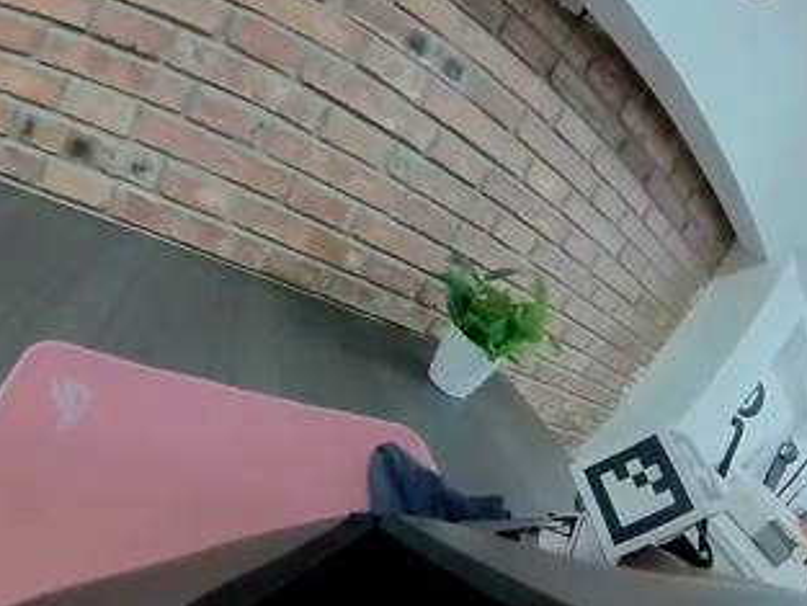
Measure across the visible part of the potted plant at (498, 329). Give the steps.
Real size ≈ 15.0 cm
Edges: (449, 324), (549, 335)
Size in pixels = √((549 − 449)² + (335 − 324)²) = 101 px
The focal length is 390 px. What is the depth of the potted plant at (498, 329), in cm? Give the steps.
Depth = focal length × real size ÷ size in pixels = 390 × 15.0 ÷ 101 = 57.9 cm
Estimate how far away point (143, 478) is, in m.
0.228
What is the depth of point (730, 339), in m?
0.899
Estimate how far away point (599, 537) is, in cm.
18.7
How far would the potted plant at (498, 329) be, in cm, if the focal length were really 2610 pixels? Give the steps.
Depth = focal length × real size ÷ size in pixels = 2610 × 15.0 ÷ 101 = 387.6 cm
